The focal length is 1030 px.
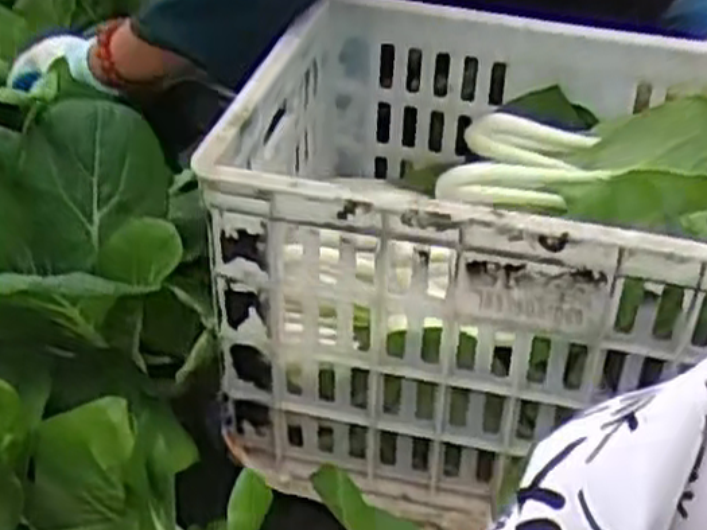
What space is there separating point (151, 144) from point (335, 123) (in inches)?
7.81

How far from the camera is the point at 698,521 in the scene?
265 millimetres

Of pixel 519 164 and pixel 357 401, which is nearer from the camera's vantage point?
pixel 357 401

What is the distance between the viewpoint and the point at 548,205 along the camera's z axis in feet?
2.956

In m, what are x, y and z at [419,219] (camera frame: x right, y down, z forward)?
(0.046, -0.031, 0.713)

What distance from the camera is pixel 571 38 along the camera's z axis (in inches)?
38.56

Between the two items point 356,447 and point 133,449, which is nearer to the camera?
point 133,449

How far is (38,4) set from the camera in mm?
1446

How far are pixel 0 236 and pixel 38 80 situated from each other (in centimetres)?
21.3

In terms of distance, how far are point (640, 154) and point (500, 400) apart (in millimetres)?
243

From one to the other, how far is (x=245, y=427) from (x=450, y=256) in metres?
0.283

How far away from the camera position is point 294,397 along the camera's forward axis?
0.864 meters

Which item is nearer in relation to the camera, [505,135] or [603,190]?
[603,190]

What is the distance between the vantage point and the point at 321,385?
85.9cm

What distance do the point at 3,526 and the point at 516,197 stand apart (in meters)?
0.490

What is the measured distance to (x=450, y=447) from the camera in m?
0.847

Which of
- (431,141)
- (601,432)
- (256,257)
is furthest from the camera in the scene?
(431,141)

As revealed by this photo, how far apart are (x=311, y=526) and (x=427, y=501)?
107mm

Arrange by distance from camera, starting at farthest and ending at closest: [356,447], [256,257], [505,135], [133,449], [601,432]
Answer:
[505,135] → [356,447] → [256,257] → [133,449] → [601,432]

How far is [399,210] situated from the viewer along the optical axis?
71.1 cm

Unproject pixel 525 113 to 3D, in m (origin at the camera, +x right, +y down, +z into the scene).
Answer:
(0.167, -0.147, 0.994)

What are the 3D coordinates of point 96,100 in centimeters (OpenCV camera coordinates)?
(-23.2, -14.9, 94.3)

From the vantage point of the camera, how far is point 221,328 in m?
0.846
